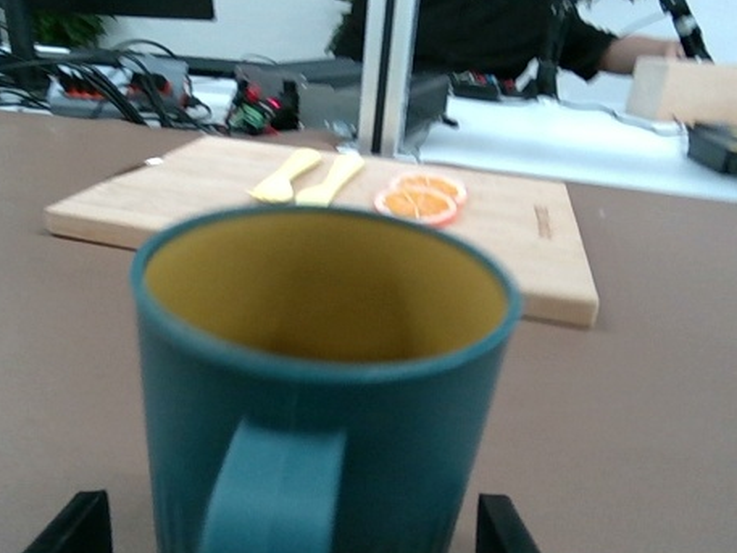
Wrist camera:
Camera-to-spot at (273, 305) range?
A: 0.175 metres
B: 0.102 metres
A
How far away from the viewer does the spot at (321, 228) sit?
A: 0.072 metres
B: 0.169 metres
C: 0.111 metres
D: 0.047 metres
B
Say how far the spot at (303, 281) is from the spot at (257, 258).
0.015 metres
Tell me how far into the scene the spot at (257, 258) sits, measured from the camera.
A: 0.168 metres
B: 0.844 metres
C: 0.288 metres
D: 0.493 metres
A
